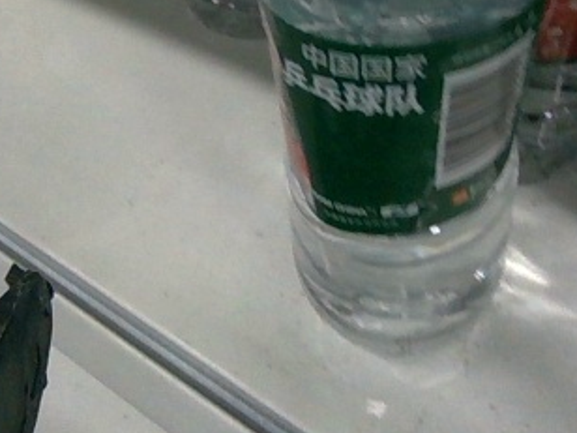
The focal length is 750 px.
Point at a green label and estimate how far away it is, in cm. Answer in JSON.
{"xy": [392, 126], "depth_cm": 13.8}
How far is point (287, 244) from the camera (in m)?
0.249
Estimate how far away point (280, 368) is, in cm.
22.0
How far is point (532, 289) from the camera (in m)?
0.230
